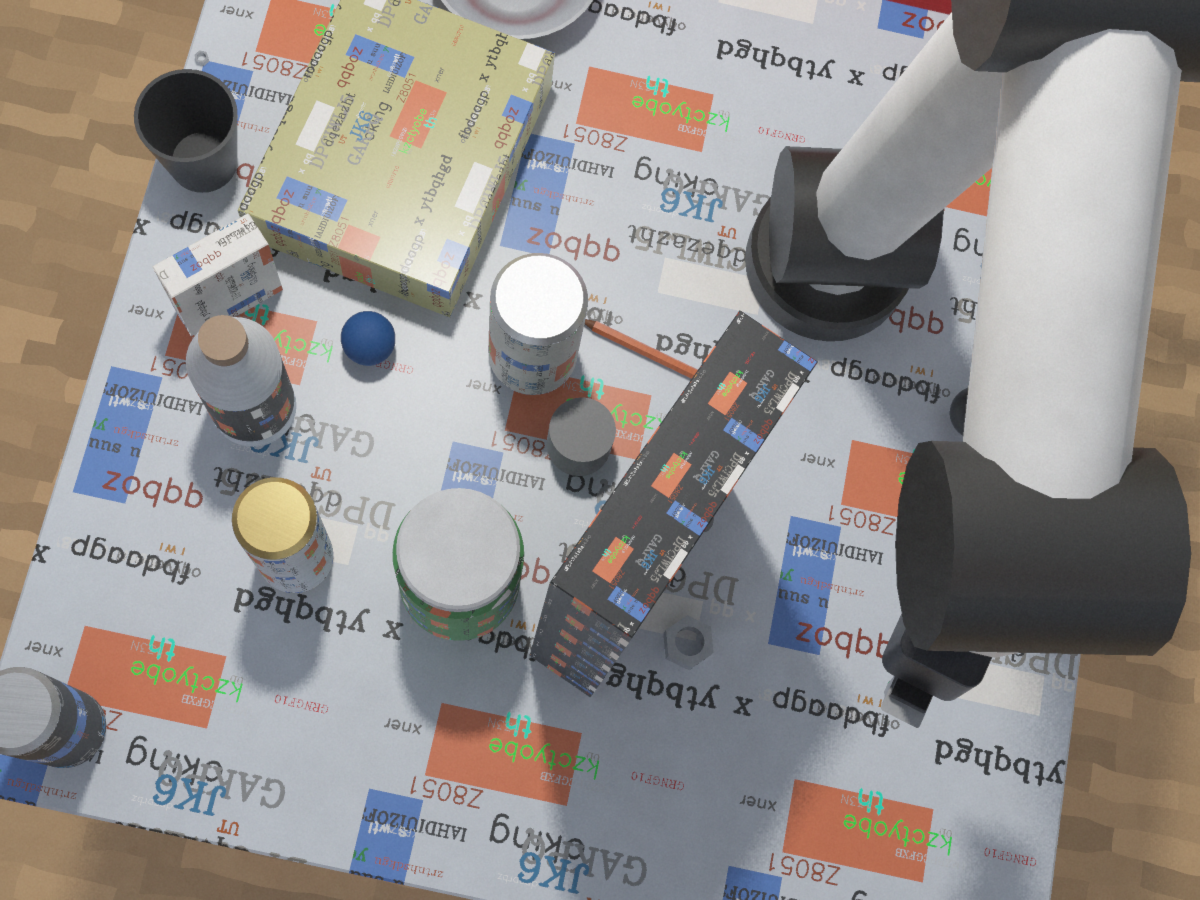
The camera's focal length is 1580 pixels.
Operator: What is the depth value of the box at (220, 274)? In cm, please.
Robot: Approximately 107.9 cm.
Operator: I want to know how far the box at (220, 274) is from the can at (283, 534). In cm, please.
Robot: My estimate is 20.6 cm.
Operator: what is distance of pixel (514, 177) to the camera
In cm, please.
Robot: Maybe 120.6 cm.
